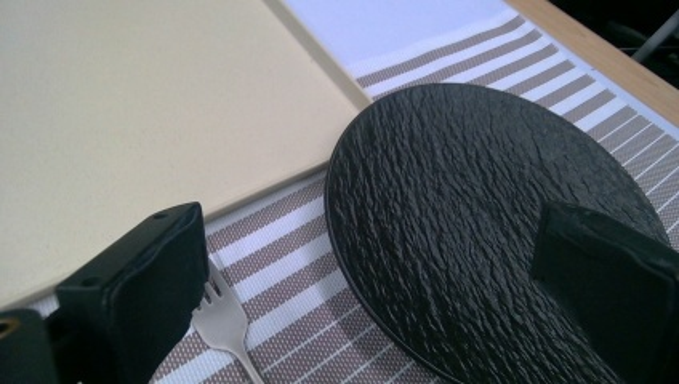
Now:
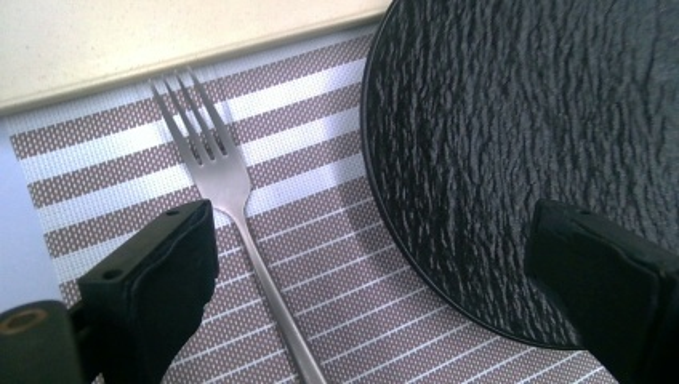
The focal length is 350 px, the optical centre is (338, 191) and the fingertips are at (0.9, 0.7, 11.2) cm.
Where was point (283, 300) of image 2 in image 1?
out of view
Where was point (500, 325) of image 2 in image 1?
out of view
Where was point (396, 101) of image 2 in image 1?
[355, 218]
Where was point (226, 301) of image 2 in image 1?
out of view
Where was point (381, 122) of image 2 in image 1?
[348, 236]
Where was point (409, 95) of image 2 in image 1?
[364, 212]
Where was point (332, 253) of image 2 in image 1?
[335, 367]
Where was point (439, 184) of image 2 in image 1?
[412, 277]
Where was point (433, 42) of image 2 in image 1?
[372, 171]
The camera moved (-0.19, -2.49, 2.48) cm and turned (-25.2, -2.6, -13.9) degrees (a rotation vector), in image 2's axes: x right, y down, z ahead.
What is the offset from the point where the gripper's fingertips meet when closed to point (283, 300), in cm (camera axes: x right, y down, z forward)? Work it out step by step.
Match in image 1: out of view, so can't triangulate
Depth by eye ≈ 16.1 cm
Right of the camera = (x - centre x) · depth / focal length = (283 - 338) · 16.1 / 350 = -2.5 cm
Down from the camera = (y - centre y) · depth / focal length = (300 - 191) · 16.1 / 350 = 5.0 cm
From the fingertips = (right, down, depth) - fingertips = (-2.5, 5.0, 16.1) - (0.9, 0.7, 11.2) = (-3.4, 4.3, 4.9) cm
If I closed now, would that point be between the fingertips? no
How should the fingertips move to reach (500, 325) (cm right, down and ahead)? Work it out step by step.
Match in image 1: out of view, so can't triangulate
Depth by eye ≈ 15.9 cm
Right of the camera = (x - centre x) · depth / focal length = (500 - 338) · 15.9 / 350 = 7.4 cm
Down from the camera = (y - centre y) · depth / focal length = (325 - 191) · 15.9 / 350 = 6.1 cm
From the fingertips = (right, down, depth) - fingertips = (7.4, 6.1, 15.9) - (0.9, 0.7, 11.2) = (6.5, 5.4, 4.7) cm
If I closed now, would that point be between the fingertips? no
